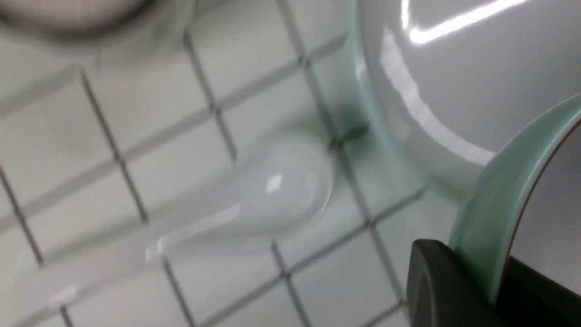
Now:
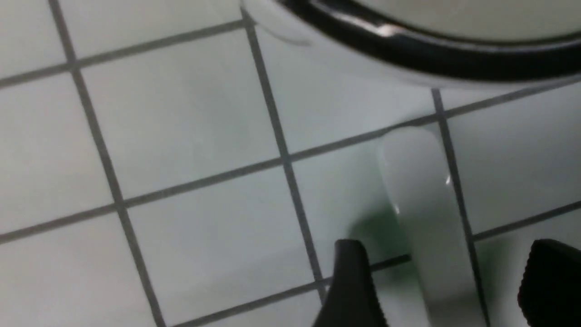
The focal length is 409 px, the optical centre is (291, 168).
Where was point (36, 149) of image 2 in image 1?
out of view
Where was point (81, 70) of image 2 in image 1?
out of view
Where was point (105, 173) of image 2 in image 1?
out of view
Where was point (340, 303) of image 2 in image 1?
on the gripper
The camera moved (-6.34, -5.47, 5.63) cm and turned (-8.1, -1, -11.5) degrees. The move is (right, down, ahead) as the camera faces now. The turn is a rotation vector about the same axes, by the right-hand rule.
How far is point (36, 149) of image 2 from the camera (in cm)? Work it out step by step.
Same point in image 1: out of view, so can't triangulate
Depth ≈ 10.4 cm
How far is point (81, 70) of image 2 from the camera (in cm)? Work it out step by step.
Same point in image 1: out of view, so can't triangulate
Depth ≈ 10.3 cm
